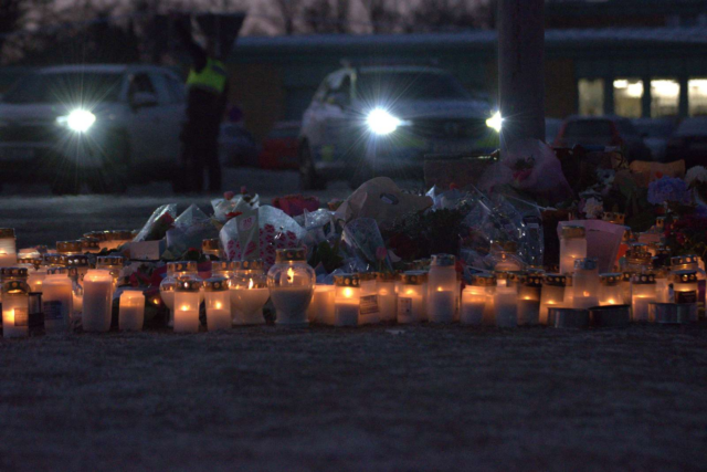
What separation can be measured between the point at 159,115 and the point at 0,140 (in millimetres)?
2956

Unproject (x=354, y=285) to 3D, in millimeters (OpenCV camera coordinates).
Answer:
(3, 244, 11078)

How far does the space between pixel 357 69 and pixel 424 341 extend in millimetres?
22857

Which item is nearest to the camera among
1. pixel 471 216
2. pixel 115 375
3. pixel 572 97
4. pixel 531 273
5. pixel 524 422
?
pixel 524 422

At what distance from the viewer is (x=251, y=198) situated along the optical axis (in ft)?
48.4

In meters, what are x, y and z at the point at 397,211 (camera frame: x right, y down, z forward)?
(0.27, -0.15, 13.87)

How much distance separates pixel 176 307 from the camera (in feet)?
35.6

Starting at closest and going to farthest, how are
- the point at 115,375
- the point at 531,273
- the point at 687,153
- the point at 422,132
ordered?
the point at 115,375, the point at 531,273, the point at 422,132, the point at 687,153

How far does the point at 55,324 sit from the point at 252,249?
1560mm

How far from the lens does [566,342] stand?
10.0 meters

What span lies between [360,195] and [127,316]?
2.95 meters

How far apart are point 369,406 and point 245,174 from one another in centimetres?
4555

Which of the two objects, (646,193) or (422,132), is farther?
(422,132)

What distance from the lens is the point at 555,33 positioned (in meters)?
76.9

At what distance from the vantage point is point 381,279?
37.7 ft

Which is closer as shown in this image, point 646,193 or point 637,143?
point 646,193

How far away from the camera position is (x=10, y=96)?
3378cm

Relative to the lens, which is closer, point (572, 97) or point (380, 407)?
point (380, 407)

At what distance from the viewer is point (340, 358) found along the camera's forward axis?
30.5 ft

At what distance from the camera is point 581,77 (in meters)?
76.4

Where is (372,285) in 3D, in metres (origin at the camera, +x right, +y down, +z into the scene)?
(0.10, 0.25, 11.35)

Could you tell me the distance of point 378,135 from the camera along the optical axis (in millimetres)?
30156

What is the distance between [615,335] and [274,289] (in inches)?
66.1
